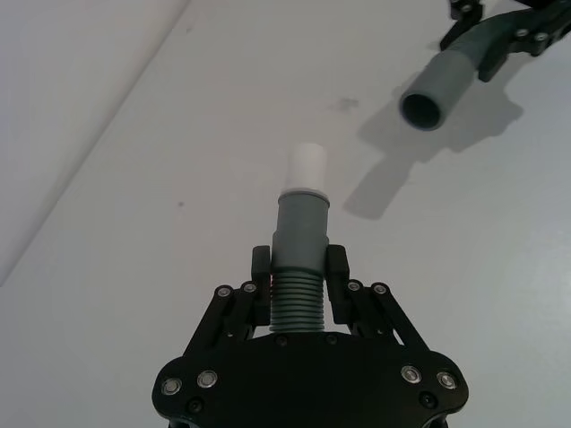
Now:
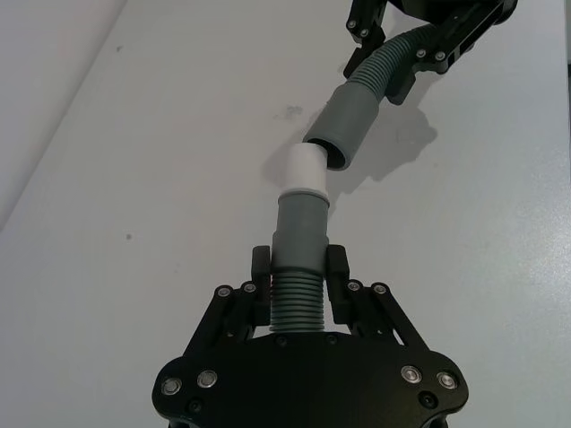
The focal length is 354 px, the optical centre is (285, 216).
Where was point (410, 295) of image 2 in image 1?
[447, 288]
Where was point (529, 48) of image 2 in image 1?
out of view
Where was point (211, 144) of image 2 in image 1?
[267, 127]
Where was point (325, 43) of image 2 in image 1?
[388, 41]
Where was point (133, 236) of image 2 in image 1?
[187, 204]
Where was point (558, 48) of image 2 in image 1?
out of view
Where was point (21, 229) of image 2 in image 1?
[88, 188]
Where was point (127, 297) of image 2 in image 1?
[177, 258]
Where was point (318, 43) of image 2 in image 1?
[381, 40]
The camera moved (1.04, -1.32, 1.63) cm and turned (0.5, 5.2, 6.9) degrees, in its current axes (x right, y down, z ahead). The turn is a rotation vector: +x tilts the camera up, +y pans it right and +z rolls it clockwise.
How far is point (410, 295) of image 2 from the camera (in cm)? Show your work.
In image 1: (447, 288)
Lens distortion: small
Without the rotation = (447, 288) rotated by (-0.5, -5.2, -6.9) degrees = (417, 271)
Parallax in y = 271 - 295 = -24 px
Pixels from centre = 271 - 216 = 55 px
Depth = (focal length · move down - pixels from centre · move ahead) / parallax = (354 · (-1.32) - 55 · 1.63) / (-24) = (-467.28 - 89.65) / (-24) = -556.93 / (-24) = 23.2 cm
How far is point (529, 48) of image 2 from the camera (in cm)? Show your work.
In image 1: out of view, so can't triangulate
Depth ≈ 29.1 cm
